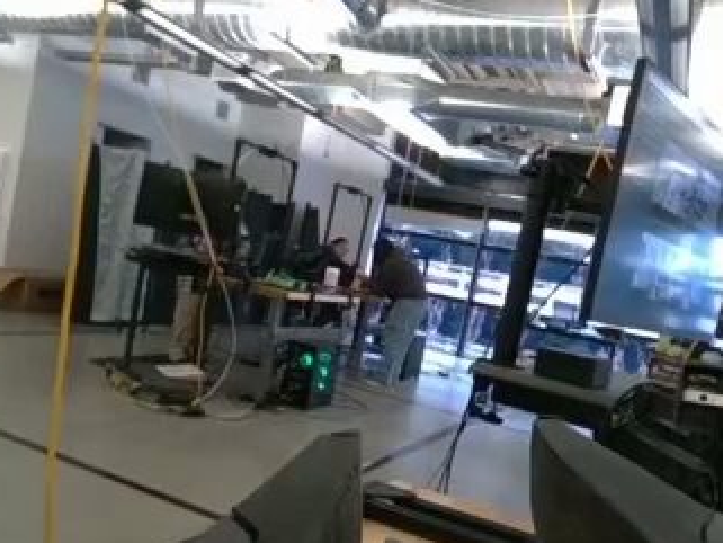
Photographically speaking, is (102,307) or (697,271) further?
(102,307)

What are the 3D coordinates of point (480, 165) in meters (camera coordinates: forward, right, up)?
(5.760, 0.934, 0.821)

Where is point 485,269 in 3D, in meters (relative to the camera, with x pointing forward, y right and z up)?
(5.609, 0.951, 0.012)

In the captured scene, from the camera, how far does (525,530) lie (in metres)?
0.816

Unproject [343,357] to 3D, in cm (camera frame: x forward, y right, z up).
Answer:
(585.6, -14.3, -69.2)

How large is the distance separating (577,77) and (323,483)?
4.850m

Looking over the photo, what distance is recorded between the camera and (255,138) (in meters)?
6.100

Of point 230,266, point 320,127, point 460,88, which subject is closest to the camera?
point 230,266

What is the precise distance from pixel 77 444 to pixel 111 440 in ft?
0.689

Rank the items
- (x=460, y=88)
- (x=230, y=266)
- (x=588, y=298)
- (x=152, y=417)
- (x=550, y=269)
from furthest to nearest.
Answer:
(x=460, y=88)
(x=230, y=266)
(x=152, y=417)
(x=550, y=269)
(x=588, y=298)

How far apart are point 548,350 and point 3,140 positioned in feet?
20.514

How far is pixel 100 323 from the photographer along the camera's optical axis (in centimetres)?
597.4

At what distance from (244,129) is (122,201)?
1.156m

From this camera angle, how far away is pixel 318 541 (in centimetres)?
7.0

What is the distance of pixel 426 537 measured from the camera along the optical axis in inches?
30.61

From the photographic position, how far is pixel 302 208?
18.766 feet

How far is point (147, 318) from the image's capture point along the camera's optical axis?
5521 millimetres

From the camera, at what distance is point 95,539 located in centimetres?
248.5

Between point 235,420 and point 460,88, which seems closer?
point 235,420

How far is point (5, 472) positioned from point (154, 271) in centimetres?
249.6

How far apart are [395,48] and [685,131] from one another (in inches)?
141.18

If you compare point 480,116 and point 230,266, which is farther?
point 480,116

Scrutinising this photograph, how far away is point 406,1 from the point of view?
4.556 meters
